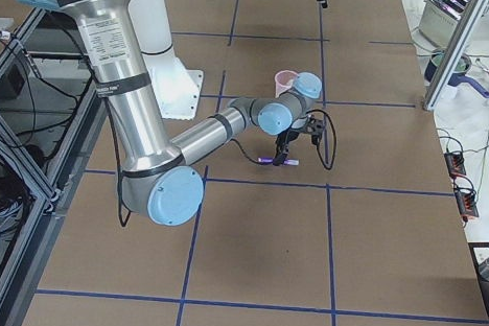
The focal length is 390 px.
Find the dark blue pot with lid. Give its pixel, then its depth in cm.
(459, 76), 163.1 cm
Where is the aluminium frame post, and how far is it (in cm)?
(469, 26), 115.4 cm
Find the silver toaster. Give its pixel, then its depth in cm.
(443, 9), 173.6 cm
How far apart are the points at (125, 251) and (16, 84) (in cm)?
206.8
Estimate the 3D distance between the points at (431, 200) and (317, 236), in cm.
39.2
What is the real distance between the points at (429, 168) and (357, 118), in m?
0.31
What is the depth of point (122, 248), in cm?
111.5
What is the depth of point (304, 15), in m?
1.81
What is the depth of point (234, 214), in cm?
117.9
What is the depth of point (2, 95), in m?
2.54
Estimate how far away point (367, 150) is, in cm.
132.8
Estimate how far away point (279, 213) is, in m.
1.18
